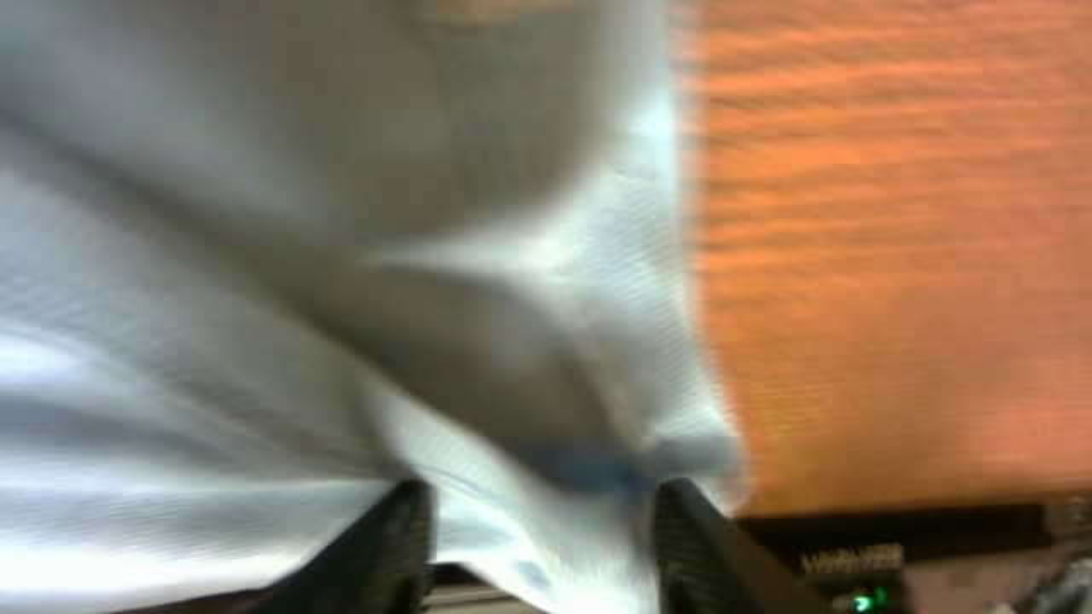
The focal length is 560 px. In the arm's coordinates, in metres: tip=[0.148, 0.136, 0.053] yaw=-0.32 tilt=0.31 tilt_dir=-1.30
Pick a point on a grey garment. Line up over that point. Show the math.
Grey garment: pixel (347, 290)
Where the gripper would land: (499, 290)
Gap right in the picture ≈ -0.037 m
Gap up in the picture ≈ 0.004 m
Picture right, in the arm's axes = (cos(yaw), sin(yaw)) = (cos(-0.32), sin(-0.32)) = (0.949, -0.315)
Picture up, in the arm's axes = (-sin(yaw), cos(yaw)) = (0.315, 0.949)
Move = gap right · picture right + gap up · picture up = -0.037 · (0.949, -0.315) + 0.004 · (0.315, 0.949) = (-0.034, 0.015) m
New position = tip + move = (0.148, 0.136) + (-0.034, 0.015) = (0.114, 0.151) m
Distance to move = √((-0.034)² + 0.015²) = 0.037 m
Lined up to begin with (within 0.02 m)? 0.037 ≥ 0.02, so no
